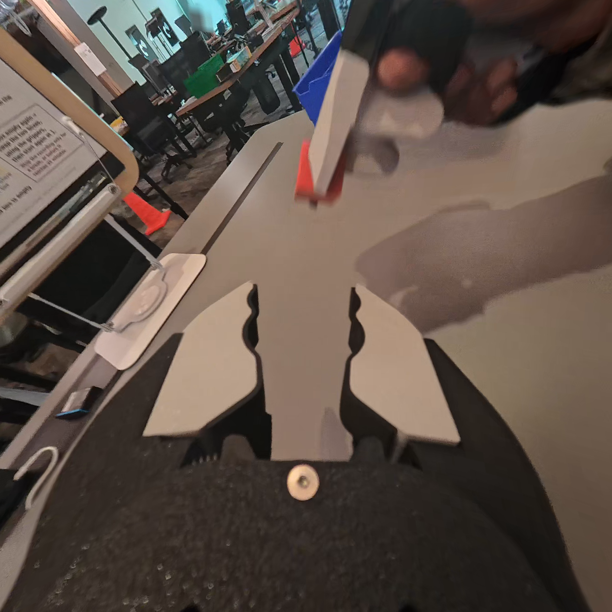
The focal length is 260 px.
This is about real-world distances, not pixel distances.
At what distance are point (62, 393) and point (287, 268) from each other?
44.1 centimetres

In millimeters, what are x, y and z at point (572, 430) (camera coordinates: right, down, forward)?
(151, 71, 146)

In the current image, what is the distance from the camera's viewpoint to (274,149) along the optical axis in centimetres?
60.1

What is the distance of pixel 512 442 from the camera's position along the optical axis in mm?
61

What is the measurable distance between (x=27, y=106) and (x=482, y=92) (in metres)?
0.474

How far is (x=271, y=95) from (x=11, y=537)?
3676 mm

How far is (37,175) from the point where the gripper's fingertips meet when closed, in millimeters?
392

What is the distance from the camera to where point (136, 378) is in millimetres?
74

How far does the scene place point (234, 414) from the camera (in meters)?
0.066

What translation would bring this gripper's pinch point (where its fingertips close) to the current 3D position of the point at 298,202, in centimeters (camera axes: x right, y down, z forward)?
(-1.1, -15.9, 27.7)

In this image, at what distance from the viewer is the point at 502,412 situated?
164 mm

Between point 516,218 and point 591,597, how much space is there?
0.812 ft

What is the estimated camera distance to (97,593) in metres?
0.037

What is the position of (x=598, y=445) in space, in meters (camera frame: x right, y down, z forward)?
(0.157, 0.075, 0.138)

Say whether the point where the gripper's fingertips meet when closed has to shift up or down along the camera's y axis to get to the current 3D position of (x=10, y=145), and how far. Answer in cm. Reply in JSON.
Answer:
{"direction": "up", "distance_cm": 17.5}

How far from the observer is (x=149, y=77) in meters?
3.540

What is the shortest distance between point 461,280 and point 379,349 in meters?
0.179

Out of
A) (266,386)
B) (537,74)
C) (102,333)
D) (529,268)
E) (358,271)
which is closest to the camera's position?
(537,74)

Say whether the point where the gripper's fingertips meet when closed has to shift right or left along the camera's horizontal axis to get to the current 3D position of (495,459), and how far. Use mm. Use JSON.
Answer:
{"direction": "right", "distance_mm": 43}

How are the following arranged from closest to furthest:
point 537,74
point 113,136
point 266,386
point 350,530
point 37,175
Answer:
point 350,530, point 537,74, point 266,386, point 37,175, point 113,136

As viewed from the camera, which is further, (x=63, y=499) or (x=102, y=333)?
(x=102, y=333)

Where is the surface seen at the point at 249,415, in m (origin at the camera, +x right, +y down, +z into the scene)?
(-0.015, 0.030, 0.071)

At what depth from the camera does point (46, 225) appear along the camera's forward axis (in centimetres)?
31.7

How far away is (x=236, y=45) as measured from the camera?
2391 millimetres

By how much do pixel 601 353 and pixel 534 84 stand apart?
163mm
